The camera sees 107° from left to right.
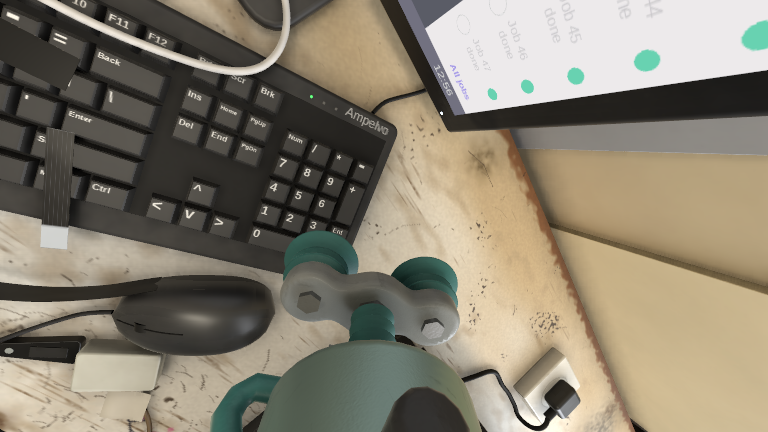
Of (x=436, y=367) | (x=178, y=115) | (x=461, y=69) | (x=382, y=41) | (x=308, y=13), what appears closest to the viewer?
(x=436, y=367)

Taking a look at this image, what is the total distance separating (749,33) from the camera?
69mm

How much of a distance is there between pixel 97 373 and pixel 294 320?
0.138 metres

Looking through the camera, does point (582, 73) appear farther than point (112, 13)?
No

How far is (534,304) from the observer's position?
0.383m

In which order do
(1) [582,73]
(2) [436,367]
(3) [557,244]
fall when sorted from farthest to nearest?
(3) [557,244]
(1) [582,73]
(2) [436,367]

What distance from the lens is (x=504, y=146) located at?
0.304 m

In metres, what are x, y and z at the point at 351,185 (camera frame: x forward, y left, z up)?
(0.234, 0.027, 0.025)

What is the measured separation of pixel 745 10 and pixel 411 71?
208mm

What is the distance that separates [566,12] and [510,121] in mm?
60

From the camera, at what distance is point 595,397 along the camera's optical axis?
49.9cm

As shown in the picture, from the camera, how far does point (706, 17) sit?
0.073 meters

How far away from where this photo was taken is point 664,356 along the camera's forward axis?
1.132ft

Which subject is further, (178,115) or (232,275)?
(232,275)

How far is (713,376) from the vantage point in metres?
0.299

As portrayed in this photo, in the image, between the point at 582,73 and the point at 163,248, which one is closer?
the point at 582,73

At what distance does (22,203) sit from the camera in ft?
0.567

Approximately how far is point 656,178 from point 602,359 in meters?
0.405

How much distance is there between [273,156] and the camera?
21.5cm

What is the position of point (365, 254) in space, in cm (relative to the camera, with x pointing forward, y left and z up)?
(27.7, 1.8, -3.7)

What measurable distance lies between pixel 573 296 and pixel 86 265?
0.531 metres

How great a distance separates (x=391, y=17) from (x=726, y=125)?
0.670ft

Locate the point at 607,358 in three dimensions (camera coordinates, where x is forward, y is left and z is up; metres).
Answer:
(0.475, -0.372, -0.237)
